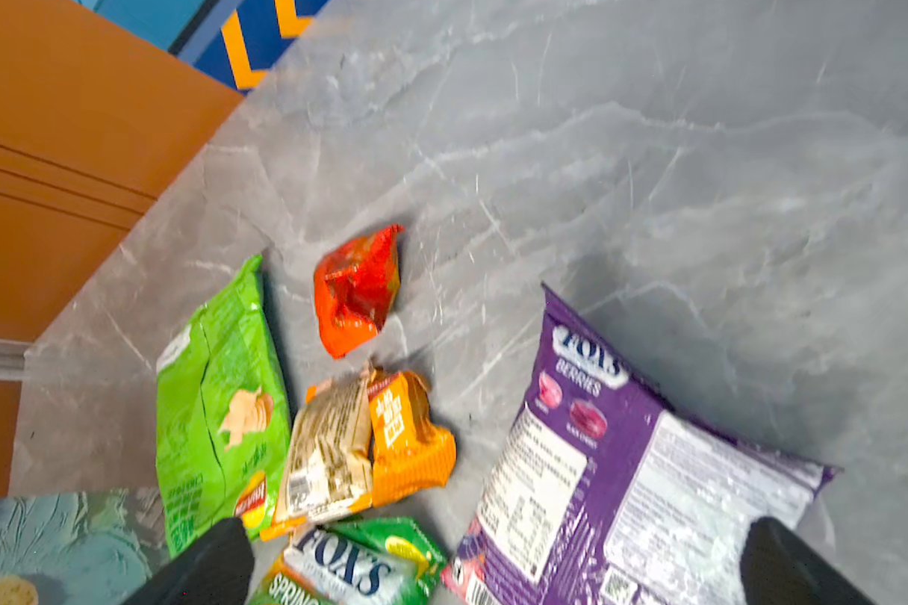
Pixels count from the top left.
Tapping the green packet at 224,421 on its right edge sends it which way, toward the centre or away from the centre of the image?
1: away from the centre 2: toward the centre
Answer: 1
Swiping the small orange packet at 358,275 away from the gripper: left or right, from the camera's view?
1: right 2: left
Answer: 2
